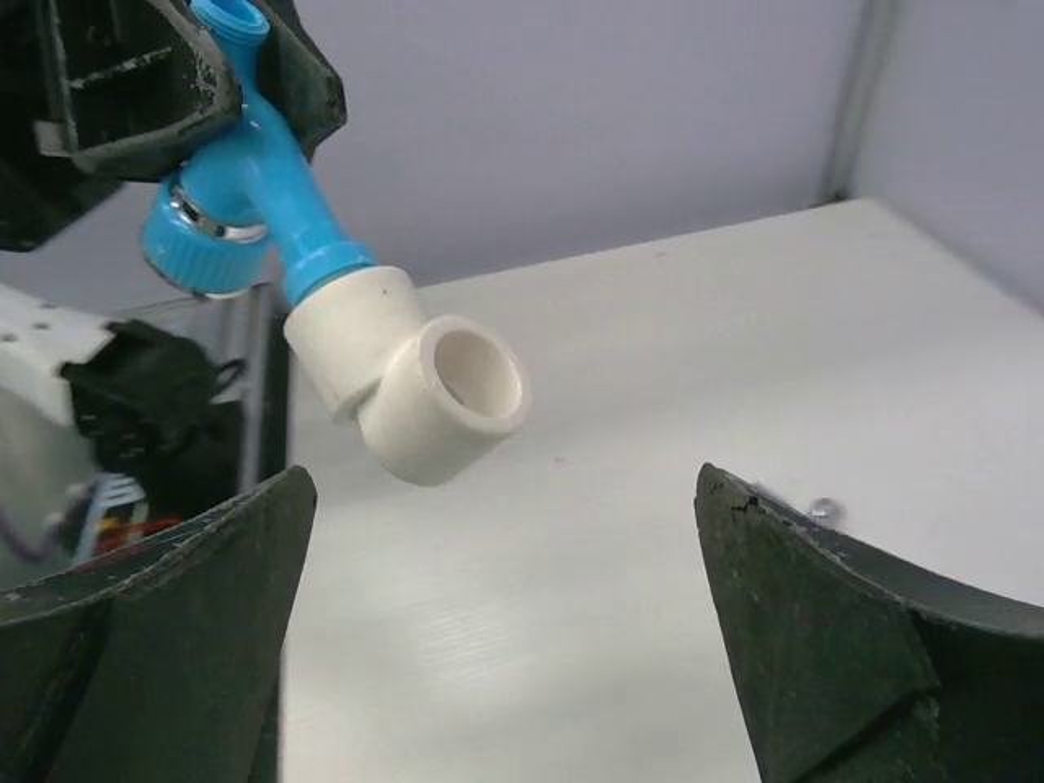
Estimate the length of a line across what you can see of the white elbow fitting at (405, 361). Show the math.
Real size ≈ 5.8 cm
Edges: (343, 278), (477, 457)
Size in the image = √((477 - 343)² + (457 - 278)²) = 224 px
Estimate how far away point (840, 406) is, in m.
0.532
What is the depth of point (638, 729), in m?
0.364
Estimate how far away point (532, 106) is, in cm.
69.1
